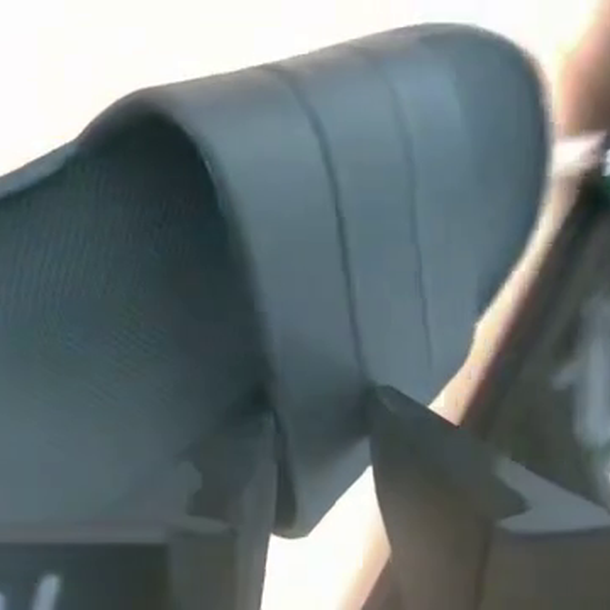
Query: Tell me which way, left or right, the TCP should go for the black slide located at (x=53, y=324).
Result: left
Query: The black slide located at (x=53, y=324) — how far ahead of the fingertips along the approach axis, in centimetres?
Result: 1.6
